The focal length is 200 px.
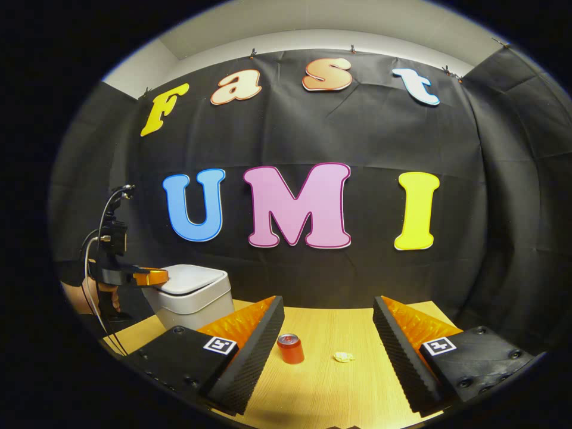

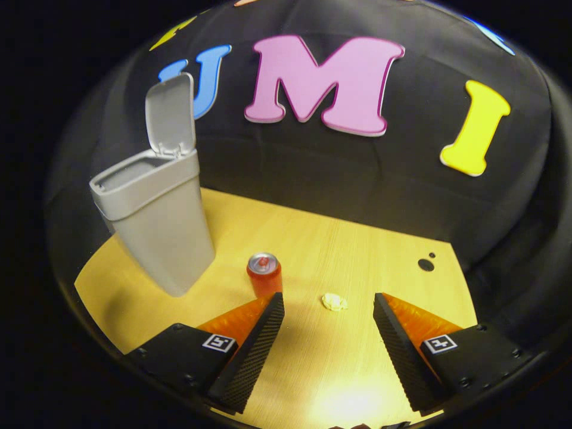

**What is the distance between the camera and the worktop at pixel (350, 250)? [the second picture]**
49.5 centimetres

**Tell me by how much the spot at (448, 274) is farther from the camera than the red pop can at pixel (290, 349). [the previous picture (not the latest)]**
18.0 centimetres

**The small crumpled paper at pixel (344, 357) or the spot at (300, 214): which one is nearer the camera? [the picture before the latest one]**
the small crumpled paper at pixel (344, 357)

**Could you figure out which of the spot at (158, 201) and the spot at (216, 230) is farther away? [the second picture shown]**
the spot at (216, 230)

